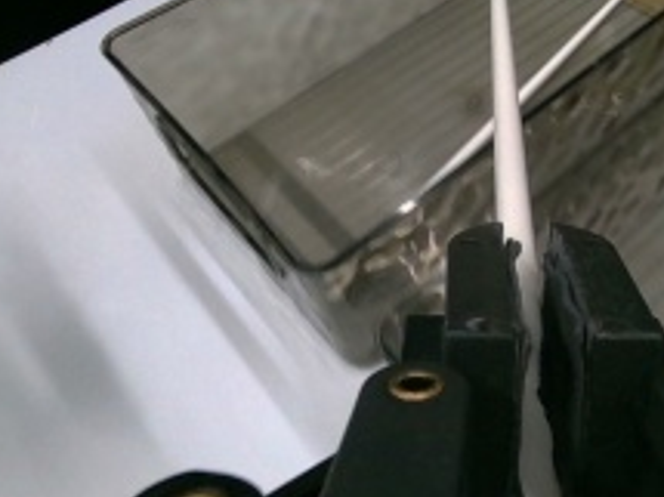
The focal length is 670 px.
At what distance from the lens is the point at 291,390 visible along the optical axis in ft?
0.872

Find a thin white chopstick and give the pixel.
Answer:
(508, 103)

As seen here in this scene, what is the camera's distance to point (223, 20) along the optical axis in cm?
31.0

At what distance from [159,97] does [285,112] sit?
0.064 meters

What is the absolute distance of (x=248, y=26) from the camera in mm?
319

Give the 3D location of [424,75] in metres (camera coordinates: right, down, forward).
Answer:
(0.048, -0.090, 0.343)

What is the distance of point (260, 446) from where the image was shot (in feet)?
0.844

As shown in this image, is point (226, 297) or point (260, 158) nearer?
point (226, 297)

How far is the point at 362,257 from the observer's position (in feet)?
0.667

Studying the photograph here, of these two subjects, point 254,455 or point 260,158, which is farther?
point 260,158

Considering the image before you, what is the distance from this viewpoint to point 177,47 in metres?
0.305

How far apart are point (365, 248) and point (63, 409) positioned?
0.512 feet

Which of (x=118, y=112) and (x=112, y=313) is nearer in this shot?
(x=112, y=313)

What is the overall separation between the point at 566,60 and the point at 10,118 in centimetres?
30.2

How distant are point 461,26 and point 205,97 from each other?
0.465 ft

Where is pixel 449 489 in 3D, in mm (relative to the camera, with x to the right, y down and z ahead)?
(10, 20, 55)

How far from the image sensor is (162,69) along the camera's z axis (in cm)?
30.8

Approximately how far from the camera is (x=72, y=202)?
1.159 ft
